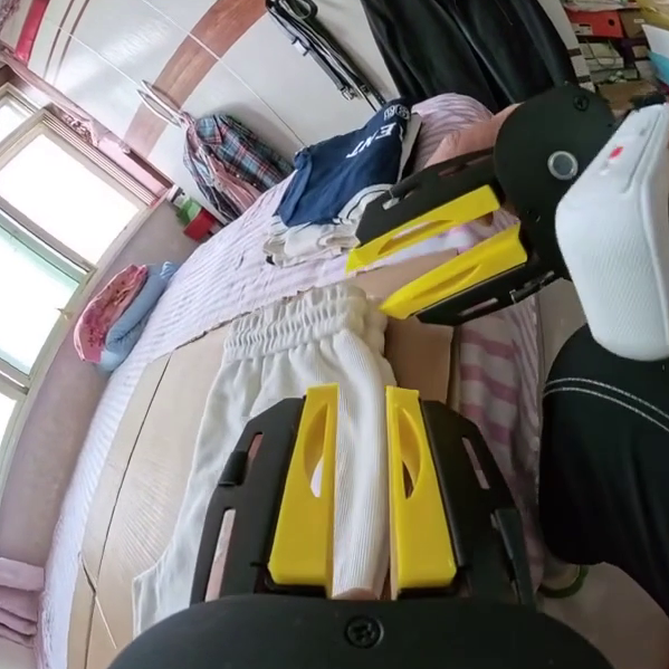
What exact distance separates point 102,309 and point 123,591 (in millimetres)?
2090

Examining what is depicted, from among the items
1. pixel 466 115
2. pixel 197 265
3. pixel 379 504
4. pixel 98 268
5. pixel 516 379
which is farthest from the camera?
pixel 98 268

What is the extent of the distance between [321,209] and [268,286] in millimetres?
258

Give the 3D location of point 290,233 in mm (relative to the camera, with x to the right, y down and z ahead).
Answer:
(-114, -265, 815)

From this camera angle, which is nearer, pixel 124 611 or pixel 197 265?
pixel 124 611

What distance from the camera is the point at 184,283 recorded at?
1831 millimetres

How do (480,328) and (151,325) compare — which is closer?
(480,328)

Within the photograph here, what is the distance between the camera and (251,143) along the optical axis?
85.77 inches

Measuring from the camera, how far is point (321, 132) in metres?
2.155

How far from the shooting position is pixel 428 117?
89.6 cm

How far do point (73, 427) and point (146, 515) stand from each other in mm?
2361

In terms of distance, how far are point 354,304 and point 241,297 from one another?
0.657m

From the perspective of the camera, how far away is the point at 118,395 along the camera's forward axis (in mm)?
1612

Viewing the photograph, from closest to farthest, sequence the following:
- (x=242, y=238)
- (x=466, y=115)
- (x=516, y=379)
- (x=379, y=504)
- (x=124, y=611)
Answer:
(x=379, y=504), (x=516, y=379), (x=124, y=611), (x=466, y=115), (x=242, y=238)

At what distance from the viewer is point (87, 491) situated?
4.116 ft

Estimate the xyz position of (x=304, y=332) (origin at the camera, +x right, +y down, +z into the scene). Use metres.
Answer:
(-0.040, -0.004, 0.421)

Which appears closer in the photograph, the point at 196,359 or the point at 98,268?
the point at 196,359

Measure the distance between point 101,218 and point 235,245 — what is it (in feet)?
9.186

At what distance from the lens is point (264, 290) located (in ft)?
2.865

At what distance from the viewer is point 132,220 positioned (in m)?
3.187

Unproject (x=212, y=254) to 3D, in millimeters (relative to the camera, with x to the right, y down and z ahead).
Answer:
(-675, -462, 1691)

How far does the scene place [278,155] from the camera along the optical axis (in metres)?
2.297

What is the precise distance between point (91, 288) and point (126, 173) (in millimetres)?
1561
